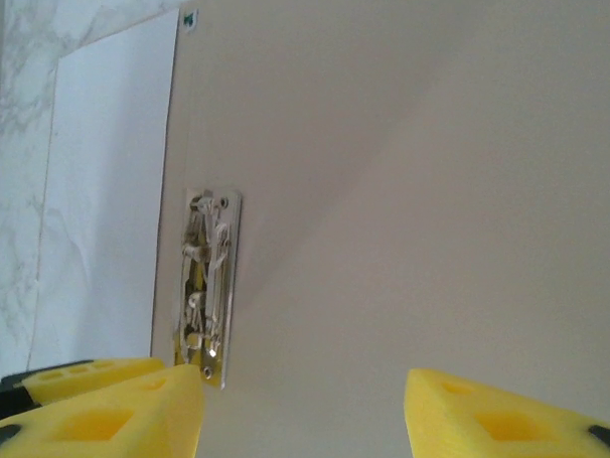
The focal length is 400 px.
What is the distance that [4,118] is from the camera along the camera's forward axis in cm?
48.8

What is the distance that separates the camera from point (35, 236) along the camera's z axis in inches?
15.66

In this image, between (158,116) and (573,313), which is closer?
(573,313)

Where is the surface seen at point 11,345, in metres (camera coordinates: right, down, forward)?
(-0.336, 0.134, 0.444)

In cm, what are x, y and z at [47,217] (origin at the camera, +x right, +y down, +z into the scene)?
(-24.6, -1.1, 37.3)

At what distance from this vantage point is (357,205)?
148 millimetres

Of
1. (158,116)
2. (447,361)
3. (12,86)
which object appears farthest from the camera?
(12,86)

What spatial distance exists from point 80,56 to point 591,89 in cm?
36.6

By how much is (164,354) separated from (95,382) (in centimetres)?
5.6

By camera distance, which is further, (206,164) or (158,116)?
(158,116)

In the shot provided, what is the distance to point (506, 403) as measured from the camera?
72 millimetres

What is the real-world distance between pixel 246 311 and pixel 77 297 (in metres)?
0.21

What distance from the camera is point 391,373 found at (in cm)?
13.8

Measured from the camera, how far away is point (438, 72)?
130 mm

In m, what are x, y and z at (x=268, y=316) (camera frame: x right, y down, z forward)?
(-0.016, 0.039, 0.176)

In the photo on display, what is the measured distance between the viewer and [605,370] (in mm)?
100

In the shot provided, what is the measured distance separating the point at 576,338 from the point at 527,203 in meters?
0.04

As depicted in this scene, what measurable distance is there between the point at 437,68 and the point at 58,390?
19.7 cm

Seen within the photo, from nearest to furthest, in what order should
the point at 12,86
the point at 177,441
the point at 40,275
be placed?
the point at 177,441, the point at 40,275, the point at 12,86

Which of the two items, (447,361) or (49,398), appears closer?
(447,361)

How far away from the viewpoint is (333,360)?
0.15 metres

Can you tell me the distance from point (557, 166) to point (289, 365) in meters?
0.12

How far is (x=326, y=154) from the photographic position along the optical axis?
159 mm
